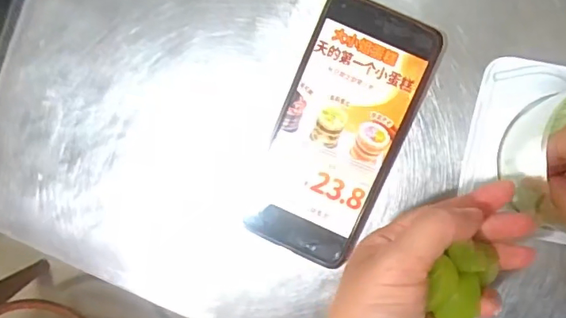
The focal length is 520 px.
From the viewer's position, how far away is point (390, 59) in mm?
314

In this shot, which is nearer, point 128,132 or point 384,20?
point 384,20

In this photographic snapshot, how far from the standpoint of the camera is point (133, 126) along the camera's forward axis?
0.361 meters

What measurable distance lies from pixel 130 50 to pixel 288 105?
111 millimetres

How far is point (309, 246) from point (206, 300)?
0.082 meters

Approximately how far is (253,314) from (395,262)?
15.9 cm

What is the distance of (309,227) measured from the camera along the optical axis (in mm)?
328

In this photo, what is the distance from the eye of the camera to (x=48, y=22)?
36.9cm

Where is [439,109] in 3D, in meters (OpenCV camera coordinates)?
(0.098, -0.031, 0.322)

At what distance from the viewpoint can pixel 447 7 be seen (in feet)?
1.049

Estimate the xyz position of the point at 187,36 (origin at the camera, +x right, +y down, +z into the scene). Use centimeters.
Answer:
(-6.1, -7.9, 35.0)

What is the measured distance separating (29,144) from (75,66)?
0.216 ft

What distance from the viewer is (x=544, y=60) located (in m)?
0.308

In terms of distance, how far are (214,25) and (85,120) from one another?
4.19 inches

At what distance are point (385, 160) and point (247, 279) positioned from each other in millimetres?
126

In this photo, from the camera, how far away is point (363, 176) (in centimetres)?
32.3

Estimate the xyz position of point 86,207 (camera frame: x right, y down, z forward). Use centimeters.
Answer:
(-13.3, 3.3, 37.1)

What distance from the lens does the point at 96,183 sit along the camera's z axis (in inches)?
14.45

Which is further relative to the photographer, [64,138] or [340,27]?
[64,138]

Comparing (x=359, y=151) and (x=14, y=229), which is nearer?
(x=359, y=151)

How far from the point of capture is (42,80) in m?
0.367
